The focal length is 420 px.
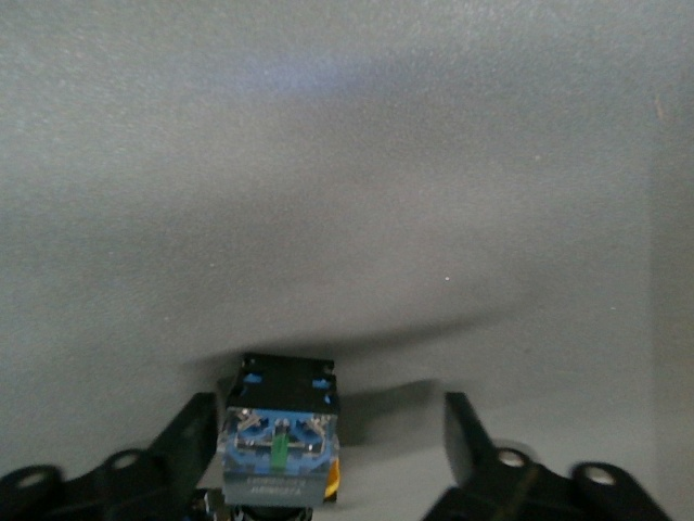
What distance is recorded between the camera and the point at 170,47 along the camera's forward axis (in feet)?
0.369

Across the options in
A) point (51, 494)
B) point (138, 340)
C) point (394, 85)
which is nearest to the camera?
point (51, 494)

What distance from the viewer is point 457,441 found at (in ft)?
0.426

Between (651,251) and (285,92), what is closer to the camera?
(285,92)

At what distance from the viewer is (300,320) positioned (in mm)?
145

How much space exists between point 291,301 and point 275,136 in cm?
5.4

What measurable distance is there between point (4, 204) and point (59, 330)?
0.142ft

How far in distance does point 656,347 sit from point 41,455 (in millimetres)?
239

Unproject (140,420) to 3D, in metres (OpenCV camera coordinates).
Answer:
(-0.078, 0.059, 0.155)

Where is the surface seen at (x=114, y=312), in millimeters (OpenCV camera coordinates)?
(-78, 17, 139)

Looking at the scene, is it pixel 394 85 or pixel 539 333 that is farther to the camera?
pixel 539 333

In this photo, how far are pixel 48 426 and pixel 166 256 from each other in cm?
8.4

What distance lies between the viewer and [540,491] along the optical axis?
10.0cm

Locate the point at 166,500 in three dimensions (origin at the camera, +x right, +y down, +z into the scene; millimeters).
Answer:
(-38, 49, 85)

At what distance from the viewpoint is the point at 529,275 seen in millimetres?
146

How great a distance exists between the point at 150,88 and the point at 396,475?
167mm

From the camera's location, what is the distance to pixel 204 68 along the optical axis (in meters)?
0.115

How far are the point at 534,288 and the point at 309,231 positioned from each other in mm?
81

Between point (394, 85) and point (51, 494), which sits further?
point (394, 85)

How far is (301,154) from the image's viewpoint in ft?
0.411

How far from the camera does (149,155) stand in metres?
0.122

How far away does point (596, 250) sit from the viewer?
14.4 cm

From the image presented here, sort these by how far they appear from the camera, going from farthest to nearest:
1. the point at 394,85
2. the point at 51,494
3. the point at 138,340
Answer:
the point at 138,340, the point at 394,85, the point at 51,494
